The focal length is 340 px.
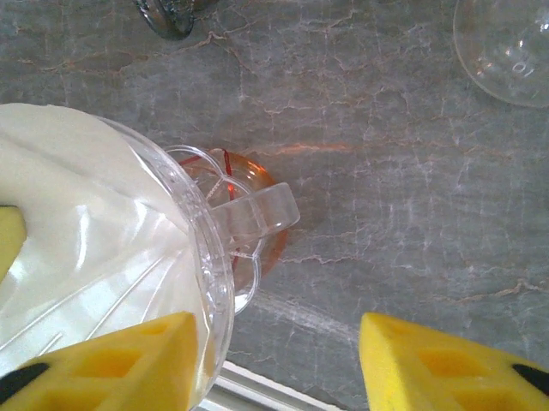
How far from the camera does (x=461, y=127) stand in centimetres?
23.3

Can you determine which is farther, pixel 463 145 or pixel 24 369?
pixel 463 145

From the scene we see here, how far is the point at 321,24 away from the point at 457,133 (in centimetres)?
12.5

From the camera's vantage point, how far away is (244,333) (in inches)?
10.54

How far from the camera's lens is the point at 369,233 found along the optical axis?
247 millimetres

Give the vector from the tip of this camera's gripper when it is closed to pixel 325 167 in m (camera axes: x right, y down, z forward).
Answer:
(0.035, -0.061, 0.156)

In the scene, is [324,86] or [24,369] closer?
[24,369]

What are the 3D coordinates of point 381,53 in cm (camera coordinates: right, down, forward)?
(7.4, -10.7, 23.8)

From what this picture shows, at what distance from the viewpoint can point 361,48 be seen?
0.240 metres

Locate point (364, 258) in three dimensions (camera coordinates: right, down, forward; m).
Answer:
(0.065, 0.041, 0.249)

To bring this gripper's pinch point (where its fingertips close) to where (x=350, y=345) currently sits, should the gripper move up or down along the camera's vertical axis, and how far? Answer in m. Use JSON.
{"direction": "down", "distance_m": 0.074}

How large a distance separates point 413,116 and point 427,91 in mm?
20

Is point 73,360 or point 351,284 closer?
point 73,360

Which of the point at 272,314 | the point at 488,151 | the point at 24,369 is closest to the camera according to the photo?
the point at 24,369

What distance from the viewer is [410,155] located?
0.786 ft

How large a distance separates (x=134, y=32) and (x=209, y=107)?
0.088 meters

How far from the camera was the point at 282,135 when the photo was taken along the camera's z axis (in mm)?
253

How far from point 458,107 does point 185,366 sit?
0.237 metres

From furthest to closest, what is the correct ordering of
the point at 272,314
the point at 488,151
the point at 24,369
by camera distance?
1. the point at 272,314
2. the point at 488,151
3. the point at 24,369

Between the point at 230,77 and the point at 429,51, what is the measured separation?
0.145m

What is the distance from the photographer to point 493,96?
0.228 meters

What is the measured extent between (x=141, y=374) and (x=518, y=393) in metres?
0.065

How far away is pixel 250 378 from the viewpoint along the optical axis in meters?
0.269

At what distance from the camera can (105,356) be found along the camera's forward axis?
0.070m

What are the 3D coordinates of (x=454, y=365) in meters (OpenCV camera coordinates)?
(0.037, 0.034, 0.070)

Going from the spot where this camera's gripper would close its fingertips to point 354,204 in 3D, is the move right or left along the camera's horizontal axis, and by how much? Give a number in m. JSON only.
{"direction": "right", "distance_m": 0.056}

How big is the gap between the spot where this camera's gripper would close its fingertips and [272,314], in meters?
0.178
